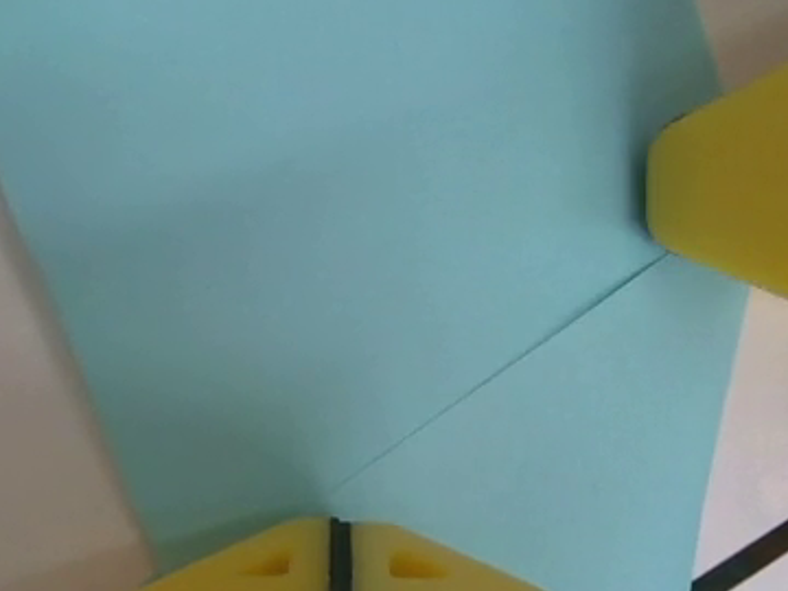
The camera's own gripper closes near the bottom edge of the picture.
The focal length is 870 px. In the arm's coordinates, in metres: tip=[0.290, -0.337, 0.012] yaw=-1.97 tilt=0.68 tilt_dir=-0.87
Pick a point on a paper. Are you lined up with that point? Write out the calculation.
Paper: at (316, 16)
Spot straight below the gripper: (329, 558)
Offset right in the picture ~ -0.003 m
Offset up in the picture ~ 0.063 m
Picture right, in the arm's axes = (cos(yaw), sin(yaw)) = (cos(-1.97), sin(-1.97)) = (-0.389, -0.921)
Picture up, in the arm's axes = (-sin(yaw), cos(yaw)) = (0.921, -0.389)
Move = offset right * picture right + offset up * picture up = -0.003 * (-0.389, -0.921) + 0.063 * (0.921, -0.389) = (0.059, -0.022) m
Goal = tip + move = (0.290, -0.337) + (0.059, -0.022) = (0.349, -0.359) m
Length of the move = sqrt(0.059**2 + (-0.022)**2) = 0.063 m
Lined up (within 0.02 m)? 0.063 >= 0.02, so no
